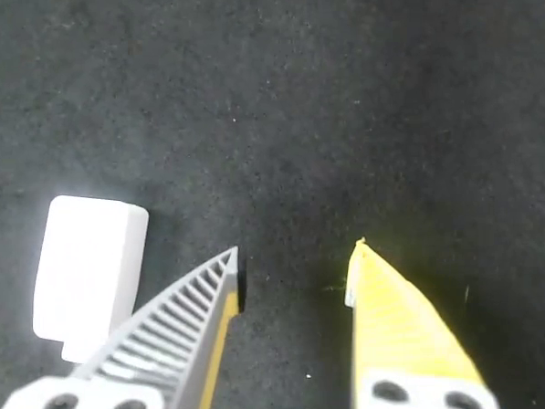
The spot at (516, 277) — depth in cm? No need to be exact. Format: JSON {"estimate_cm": 14}
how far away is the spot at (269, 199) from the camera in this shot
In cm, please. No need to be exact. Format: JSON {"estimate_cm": 16}
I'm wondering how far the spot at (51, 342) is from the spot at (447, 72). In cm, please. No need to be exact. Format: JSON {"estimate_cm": 18}
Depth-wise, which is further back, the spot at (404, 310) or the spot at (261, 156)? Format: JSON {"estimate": "spot at (261, 156)"}
